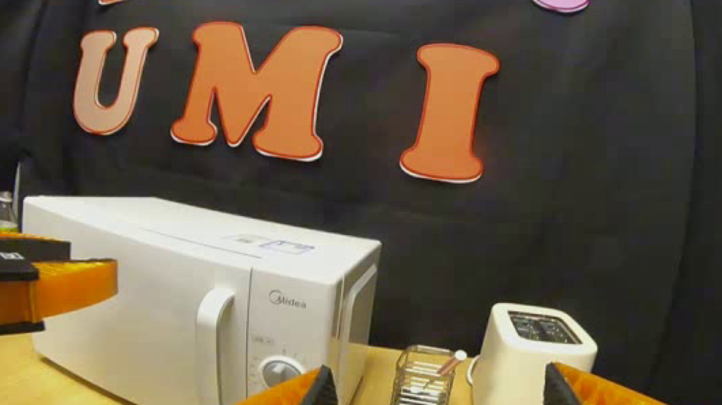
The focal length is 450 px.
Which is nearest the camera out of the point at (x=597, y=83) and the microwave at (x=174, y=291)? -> Pretty sure it's the microwave at (x=174, y=291).
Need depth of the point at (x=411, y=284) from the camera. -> Maybe 30.5 in.
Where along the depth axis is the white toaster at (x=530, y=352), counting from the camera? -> About 16.5 in from the camera.
